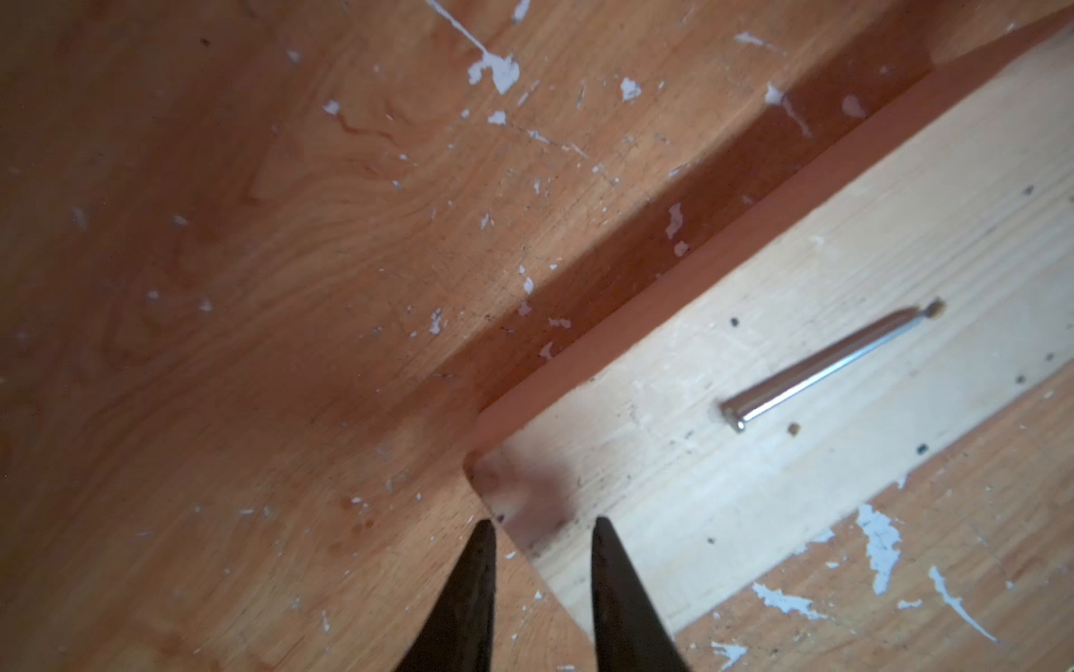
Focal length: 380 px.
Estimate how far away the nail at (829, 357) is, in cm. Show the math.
Physical size: about 6.0 cm
Endpoints: (725, 420), (916, 306)
Size in the image = sqrt((916 - 725)^2 + (420 - 306)^2) = 222 px
Depth = focal length * physical size / size in the image = 380 * 6.0 / 222 = 10.3 cm
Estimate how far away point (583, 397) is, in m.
0.103
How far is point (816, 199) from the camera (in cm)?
10.4
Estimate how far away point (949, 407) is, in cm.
10.8
